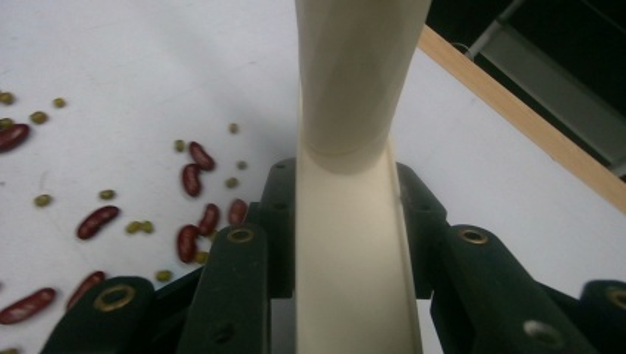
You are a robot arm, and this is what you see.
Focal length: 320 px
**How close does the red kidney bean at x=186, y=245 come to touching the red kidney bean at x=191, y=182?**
15 mm

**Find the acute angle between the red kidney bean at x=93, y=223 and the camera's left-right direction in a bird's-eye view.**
61 deg

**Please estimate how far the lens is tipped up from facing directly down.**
38 deg

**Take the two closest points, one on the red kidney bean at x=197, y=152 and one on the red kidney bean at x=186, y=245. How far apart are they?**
29 mm

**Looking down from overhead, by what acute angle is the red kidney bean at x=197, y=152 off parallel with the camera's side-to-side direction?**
42 deg

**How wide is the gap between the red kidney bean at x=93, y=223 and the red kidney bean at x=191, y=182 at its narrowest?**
27 mm

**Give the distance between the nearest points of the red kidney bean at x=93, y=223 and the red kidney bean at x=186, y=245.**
24 mm

